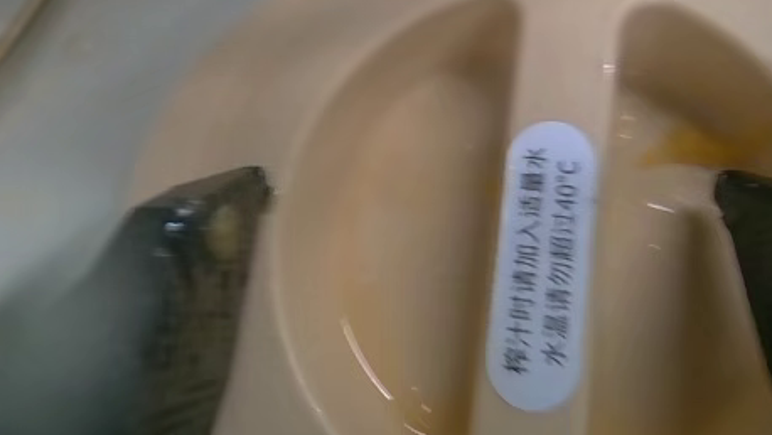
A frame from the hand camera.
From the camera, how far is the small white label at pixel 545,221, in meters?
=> 0.089
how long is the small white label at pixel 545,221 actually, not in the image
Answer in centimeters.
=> 3.9
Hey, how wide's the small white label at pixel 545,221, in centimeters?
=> 1.2
